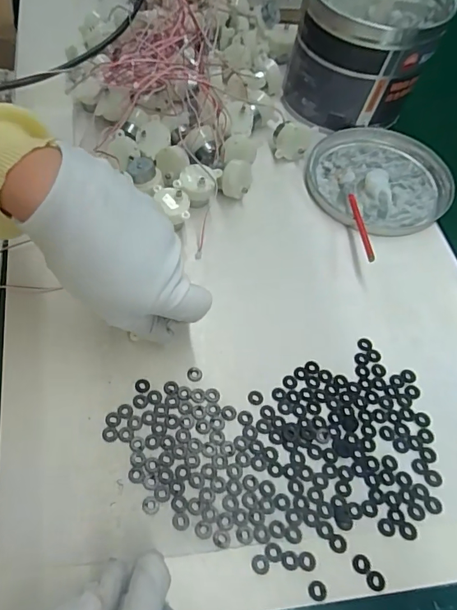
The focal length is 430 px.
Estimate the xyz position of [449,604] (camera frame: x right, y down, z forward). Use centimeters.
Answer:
(12.7, 17.8, 26.3)

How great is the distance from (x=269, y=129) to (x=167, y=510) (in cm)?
38.5

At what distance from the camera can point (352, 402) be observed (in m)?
0.323

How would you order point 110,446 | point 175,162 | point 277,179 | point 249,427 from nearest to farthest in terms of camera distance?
point 110,446
point 249,427
point 175,162
point 277,179

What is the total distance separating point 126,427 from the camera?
0.282 meters

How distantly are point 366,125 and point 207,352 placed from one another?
0.983ft

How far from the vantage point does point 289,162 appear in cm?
45.1

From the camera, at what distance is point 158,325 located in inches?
11.51

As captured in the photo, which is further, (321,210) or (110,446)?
(321,210)

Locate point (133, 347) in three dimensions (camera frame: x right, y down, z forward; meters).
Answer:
(-0.074, 0.034, 0.314)

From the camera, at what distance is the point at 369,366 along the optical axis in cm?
34.1

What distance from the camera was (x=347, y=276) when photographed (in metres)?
0.390

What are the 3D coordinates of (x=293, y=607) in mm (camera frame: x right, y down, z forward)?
(36, 177, 245)

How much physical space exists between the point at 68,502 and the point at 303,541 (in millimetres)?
148

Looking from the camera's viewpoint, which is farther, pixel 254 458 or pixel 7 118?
pixel 254 458

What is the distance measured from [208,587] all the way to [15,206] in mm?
240

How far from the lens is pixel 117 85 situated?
16.68 inches

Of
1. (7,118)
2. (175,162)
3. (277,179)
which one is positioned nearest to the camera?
(7,118)

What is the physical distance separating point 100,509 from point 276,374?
15.5 centimetres

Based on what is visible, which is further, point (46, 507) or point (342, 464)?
point (342, 464)

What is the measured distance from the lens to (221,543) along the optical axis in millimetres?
255

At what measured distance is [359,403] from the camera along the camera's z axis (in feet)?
1.063

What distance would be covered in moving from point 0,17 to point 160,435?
62.9 cm
